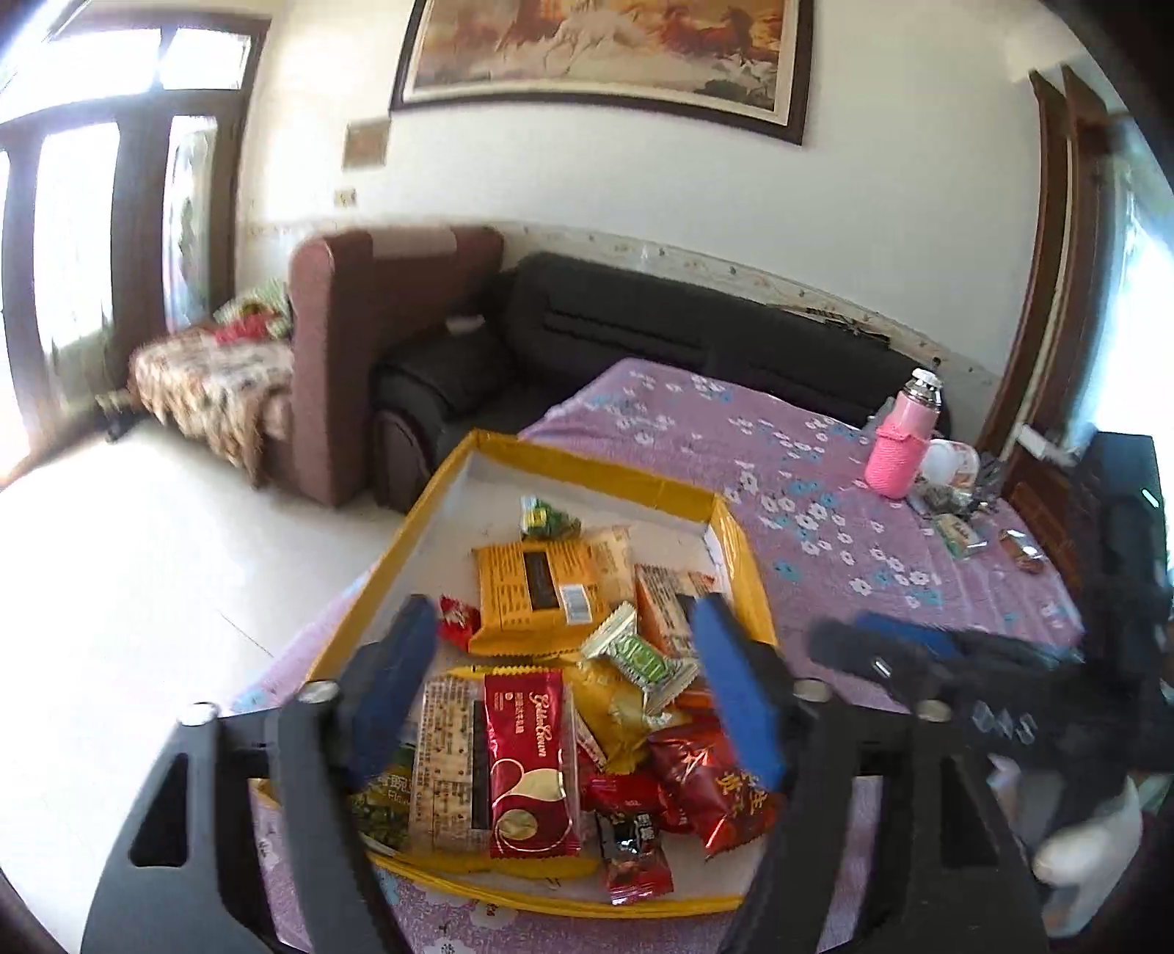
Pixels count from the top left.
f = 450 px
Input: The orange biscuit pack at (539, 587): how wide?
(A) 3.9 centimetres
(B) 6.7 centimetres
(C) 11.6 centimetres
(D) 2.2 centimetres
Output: (B) 6.7 centimetres
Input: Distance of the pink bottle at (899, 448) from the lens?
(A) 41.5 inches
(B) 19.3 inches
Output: (B) 19.3 inches
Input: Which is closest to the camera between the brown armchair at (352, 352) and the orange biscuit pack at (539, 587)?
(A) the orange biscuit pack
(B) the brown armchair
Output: (A) the orange biscuit pack
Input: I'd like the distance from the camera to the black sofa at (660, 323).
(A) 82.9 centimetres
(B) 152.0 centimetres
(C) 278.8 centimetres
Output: (B) 152.0 centimetres
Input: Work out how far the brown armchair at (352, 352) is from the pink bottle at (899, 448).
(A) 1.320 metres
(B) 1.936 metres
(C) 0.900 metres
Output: (A) 1.320 metres
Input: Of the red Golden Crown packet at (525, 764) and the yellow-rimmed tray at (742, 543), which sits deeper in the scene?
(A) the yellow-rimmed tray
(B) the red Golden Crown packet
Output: (A) the yellow-rimmed tray
